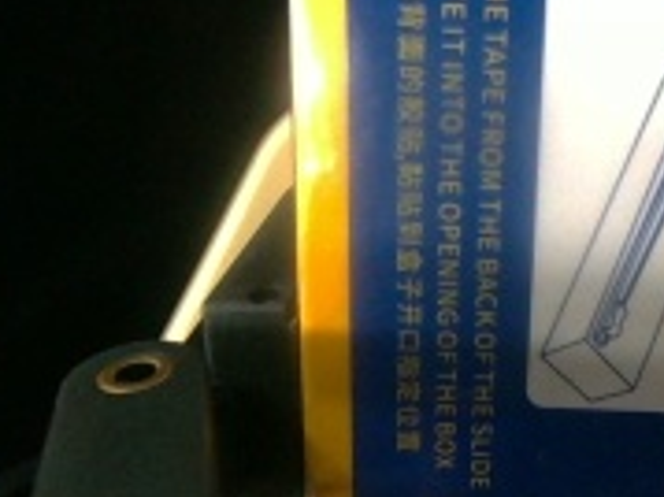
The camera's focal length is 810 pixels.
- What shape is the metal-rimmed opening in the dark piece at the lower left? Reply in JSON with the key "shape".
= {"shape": "round"}
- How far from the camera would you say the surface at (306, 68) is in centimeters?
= 6.8
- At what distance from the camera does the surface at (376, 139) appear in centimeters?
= 6.8
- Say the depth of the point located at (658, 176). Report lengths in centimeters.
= 6.3
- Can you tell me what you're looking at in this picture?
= I see a close-up of a blue printed surface with a yellow edge, English and Chinese text and part of a line drawing, beside a dark piece with a metal-ringed hole against a black background.
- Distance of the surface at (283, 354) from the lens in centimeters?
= 7.8
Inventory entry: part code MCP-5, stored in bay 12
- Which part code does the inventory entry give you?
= MCP-5
